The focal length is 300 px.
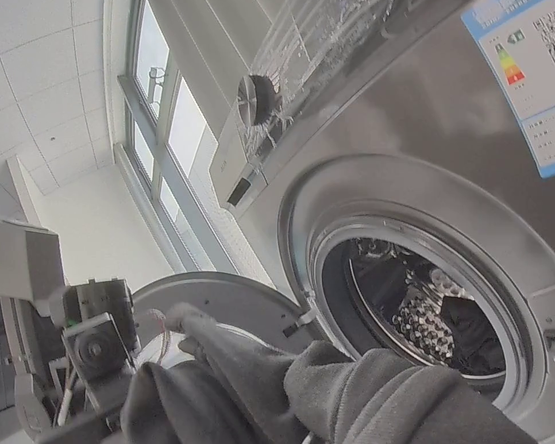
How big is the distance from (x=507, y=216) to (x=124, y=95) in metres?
3.338

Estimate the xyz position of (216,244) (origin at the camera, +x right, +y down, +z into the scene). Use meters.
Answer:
(-0.564, 0.198, 2.809)

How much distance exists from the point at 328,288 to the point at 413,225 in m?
0.222

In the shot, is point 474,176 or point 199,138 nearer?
point 474,176

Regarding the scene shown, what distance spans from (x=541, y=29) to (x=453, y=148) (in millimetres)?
94

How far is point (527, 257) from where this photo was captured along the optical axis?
6.34 inches

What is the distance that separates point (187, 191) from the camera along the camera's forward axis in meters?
2.829

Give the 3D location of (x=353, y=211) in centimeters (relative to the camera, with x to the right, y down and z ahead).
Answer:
(8.0, -1.3, 31.1)

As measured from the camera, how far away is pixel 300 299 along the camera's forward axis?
51.9 cm

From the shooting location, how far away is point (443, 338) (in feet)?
1.502

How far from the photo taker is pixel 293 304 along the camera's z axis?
1.648 feet

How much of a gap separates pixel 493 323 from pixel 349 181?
192 millimetres

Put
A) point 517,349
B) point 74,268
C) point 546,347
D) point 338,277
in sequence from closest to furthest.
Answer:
point 546,347, point 517,349, point 338,277, point 74,268

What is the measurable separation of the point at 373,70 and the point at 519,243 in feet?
0.540

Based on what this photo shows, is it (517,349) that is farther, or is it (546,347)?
(517,349)

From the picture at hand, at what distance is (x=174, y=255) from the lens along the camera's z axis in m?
3.710

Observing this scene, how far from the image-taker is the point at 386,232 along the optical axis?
10.72 inches

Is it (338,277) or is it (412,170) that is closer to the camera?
(412,170)

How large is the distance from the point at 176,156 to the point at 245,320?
8.587 feet

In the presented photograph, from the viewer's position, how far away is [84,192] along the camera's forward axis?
3.599m

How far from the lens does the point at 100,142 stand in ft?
11.448

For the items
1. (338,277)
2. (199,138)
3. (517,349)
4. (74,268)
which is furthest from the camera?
(74,268)

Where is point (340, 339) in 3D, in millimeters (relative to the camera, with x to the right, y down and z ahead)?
(103, 199, 474)
